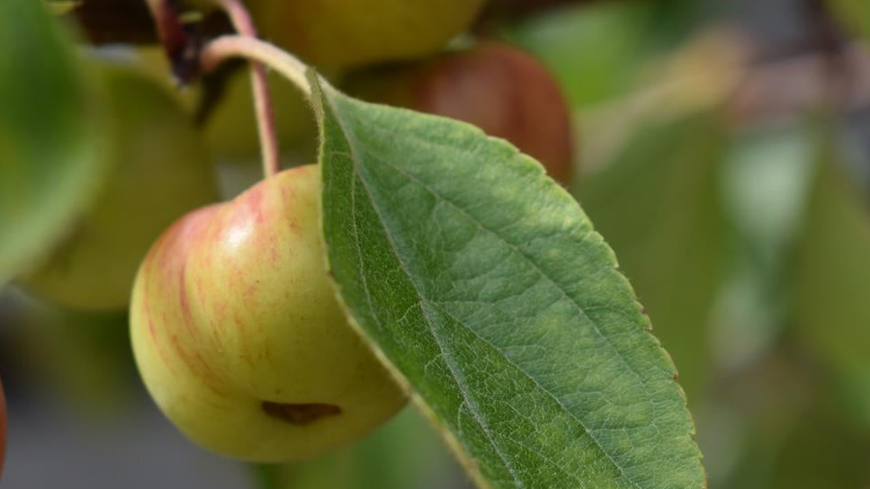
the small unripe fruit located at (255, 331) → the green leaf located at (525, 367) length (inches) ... 1.0
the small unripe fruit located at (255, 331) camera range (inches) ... 9.6
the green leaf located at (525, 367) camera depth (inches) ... 9.4
